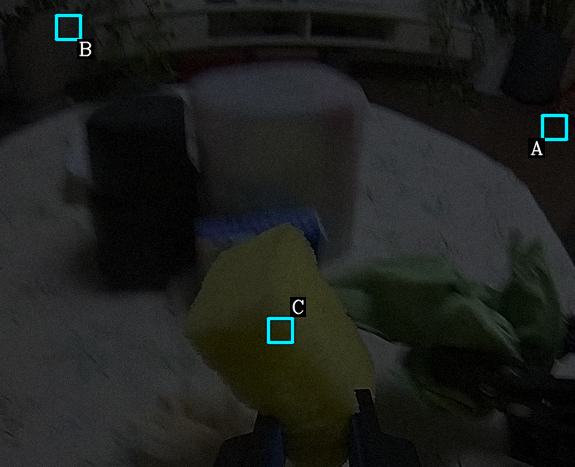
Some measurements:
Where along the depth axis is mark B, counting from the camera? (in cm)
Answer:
170.1 centimetres.
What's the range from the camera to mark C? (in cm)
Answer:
9.0 centimetres.
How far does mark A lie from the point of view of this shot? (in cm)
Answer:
219.6 centimetres.
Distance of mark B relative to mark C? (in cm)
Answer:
217.8 centimetres.
